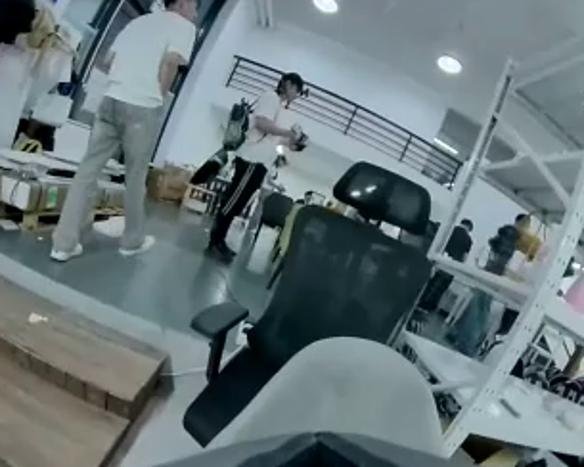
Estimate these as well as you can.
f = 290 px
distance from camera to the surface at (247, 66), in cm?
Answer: about 647.7 cm
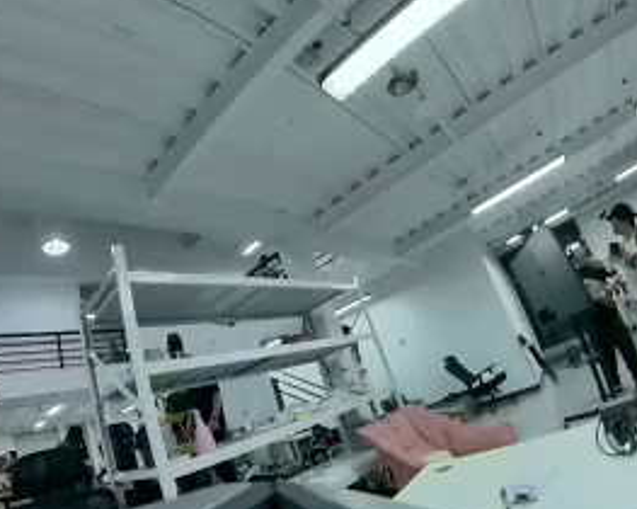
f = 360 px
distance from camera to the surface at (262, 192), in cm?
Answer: about 318.5 cm
